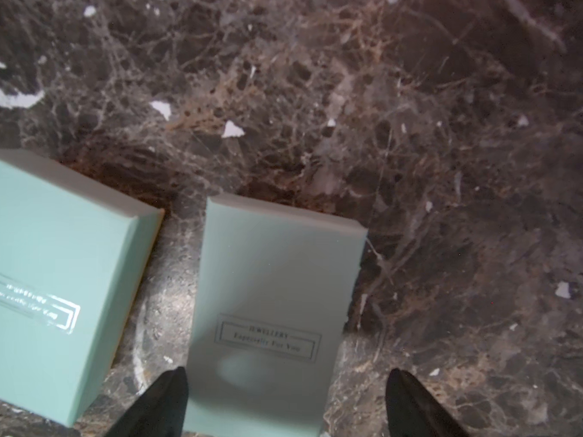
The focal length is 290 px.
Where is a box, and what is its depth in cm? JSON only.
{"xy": [281, 256], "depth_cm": 9.2}
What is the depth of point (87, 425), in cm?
13.6
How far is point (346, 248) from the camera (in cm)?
9.1
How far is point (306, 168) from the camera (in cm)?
11.5
